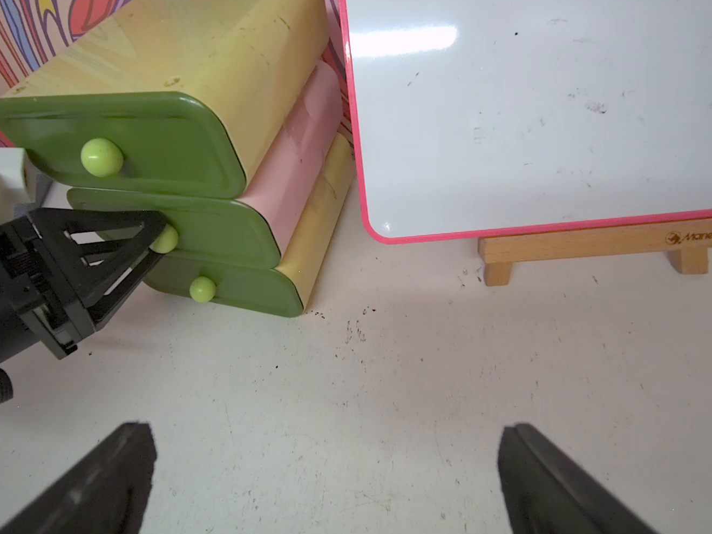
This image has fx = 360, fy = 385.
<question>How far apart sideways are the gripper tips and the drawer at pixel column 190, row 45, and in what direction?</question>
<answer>95 mm left</answer>
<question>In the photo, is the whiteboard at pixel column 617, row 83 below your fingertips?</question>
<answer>no</answer>
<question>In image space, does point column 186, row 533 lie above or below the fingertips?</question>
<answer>below</answer>
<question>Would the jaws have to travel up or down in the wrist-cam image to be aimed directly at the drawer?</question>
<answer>up</answer>
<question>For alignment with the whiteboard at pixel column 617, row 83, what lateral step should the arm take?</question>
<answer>213 mm right</answer>
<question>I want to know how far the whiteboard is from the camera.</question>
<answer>273 mm</answer>
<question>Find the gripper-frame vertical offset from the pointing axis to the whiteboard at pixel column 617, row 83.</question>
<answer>64 mm up</answer>
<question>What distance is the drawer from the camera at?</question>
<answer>239 mm</answer>
